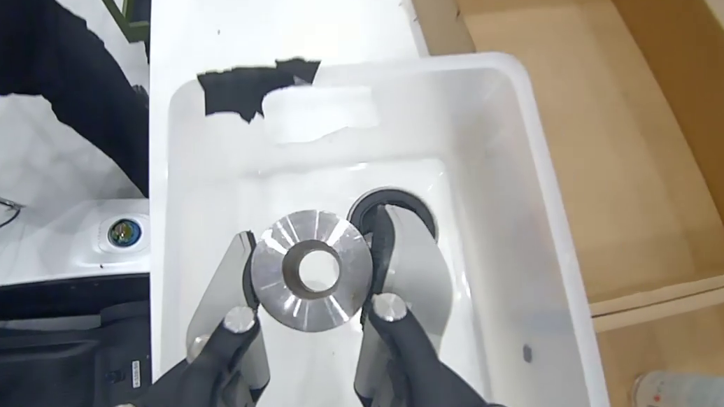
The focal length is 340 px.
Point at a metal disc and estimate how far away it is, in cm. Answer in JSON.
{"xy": [271, 279], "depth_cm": 10.7}
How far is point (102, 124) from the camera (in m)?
0.561
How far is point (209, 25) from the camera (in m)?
0.318
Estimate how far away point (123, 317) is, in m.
0.573
